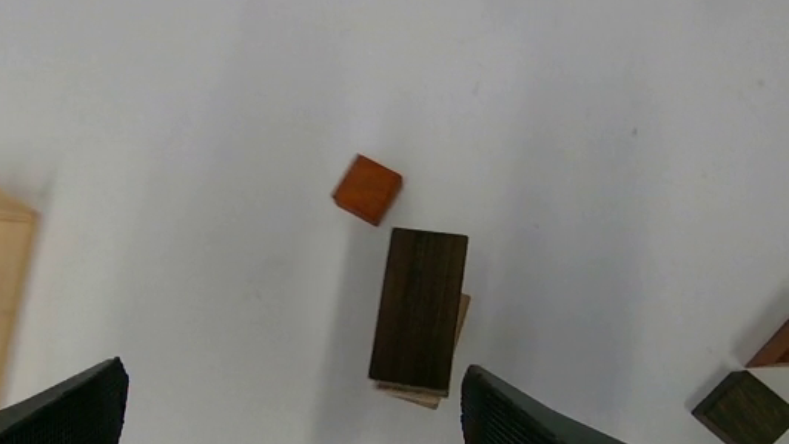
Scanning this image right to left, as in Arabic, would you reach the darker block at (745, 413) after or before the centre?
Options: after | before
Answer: before
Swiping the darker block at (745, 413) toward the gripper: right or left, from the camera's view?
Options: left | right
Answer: left
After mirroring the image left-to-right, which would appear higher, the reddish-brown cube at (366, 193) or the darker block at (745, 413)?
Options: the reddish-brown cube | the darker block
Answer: the reddish-brown cube
